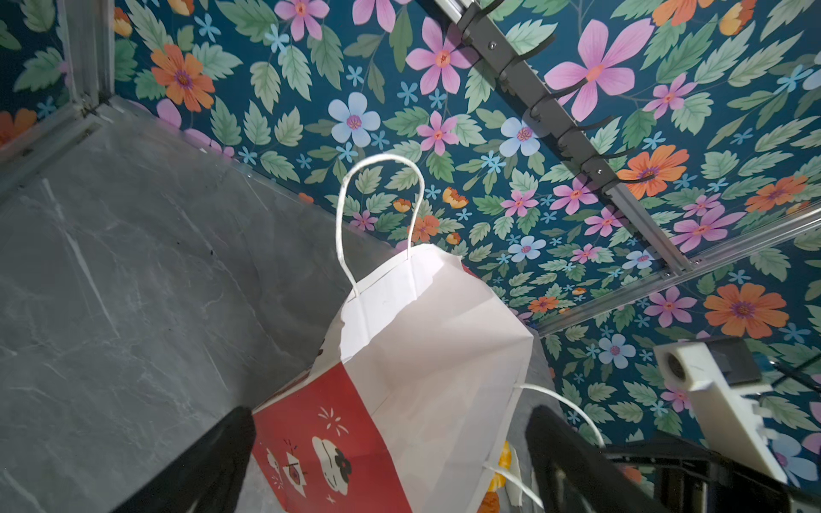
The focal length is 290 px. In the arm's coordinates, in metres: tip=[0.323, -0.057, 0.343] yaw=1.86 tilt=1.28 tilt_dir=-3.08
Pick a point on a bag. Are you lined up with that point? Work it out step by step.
Bag: at (352, 415)
Spot straight below the gripper: (196, 505)
Offset right in the image: about 0.028 m
Offset up in the image: about 0.025 m
Image right, in the arm's axes = (cos(yaw), sin(yaw)) = (cos(1.86), sin(1.86)) = (-0.285, 0.958)
Image up, in the arm's axes = (-sin(yaw), cos(yaw)) = (-0.958, -0.285)
Move = offset right * image right + offset up * image up = 0.028 * (-0.285, 0.958) + 0.025 * (-0.958, -0.285) = (-0.032, 0.020) m
Target = tip + move = (0.323, -0.057) + (-0.032, 0.020) = (0.291, -0.037) m
Distance to move = sqrt((-0.032)^2 + 0.020^2) = 0.038 m
Lined up (within 0.02 m)? 0.038 >= 0.02, so no
